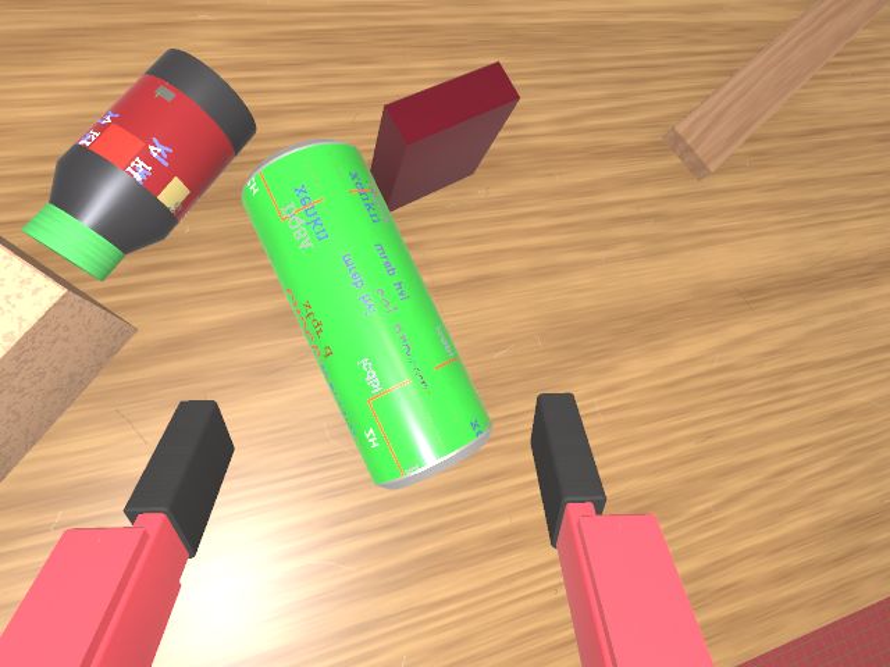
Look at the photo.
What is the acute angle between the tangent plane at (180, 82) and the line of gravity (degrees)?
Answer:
89
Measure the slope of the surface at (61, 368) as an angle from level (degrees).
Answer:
90
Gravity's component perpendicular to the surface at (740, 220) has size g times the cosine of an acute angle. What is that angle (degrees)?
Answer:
0
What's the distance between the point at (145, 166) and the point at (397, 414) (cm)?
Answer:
13
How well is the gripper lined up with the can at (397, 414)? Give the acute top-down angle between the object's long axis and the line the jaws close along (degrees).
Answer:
65
